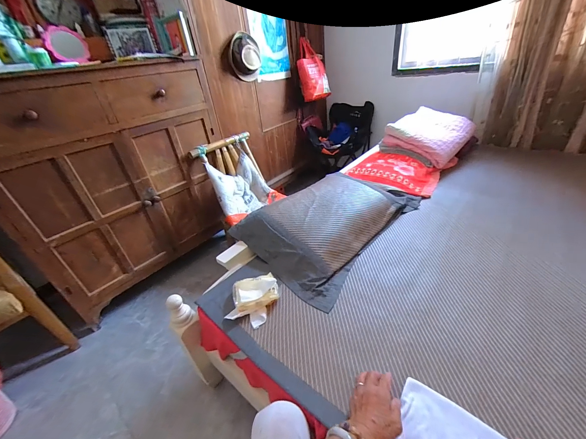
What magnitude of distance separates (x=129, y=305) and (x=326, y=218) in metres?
1.193

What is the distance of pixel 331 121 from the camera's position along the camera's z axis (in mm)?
2274

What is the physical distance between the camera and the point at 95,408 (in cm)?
97.7

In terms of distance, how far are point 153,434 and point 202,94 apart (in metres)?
1.522

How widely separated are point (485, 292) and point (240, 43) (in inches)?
66.13

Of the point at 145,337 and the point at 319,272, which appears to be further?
the point at 145,337

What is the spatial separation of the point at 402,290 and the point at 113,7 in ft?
6.532

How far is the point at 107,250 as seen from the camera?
119.8 centimetres

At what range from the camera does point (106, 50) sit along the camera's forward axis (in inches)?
51.98

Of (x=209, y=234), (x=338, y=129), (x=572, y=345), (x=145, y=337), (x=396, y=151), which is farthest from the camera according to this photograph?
(x=338, y=129)

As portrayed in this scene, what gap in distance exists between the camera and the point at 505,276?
756 millimetres

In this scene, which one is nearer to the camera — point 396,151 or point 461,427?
point 461,427

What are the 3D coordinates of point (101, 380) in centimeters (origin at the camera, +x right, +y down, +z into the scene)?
(-81.4, 68.5, 107.0)

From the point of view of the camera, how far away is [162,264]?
146.8 cm

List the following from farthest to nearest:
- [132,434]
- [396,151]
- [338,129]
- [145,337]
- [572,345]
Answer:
[338,129] → [396,151] → [145,337] → [132,434] → [572,345]

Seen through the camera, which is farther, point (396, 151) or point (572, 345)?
point (396, 151)

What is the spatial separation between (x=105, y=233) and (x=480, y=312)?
4.792ft

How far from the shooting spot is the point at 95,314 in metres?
1.260

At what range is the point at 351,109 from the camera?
2.139 metres

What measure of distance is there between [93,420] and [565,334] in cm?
152.4

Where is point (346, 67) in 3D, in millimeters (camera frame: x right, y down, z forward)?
(442, -1257, 2081)

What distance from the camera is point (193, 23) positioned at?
1.306 metres

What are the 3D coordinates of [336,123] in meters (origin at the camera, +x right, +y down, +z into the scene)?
(0.385, -0.858, 2.233)
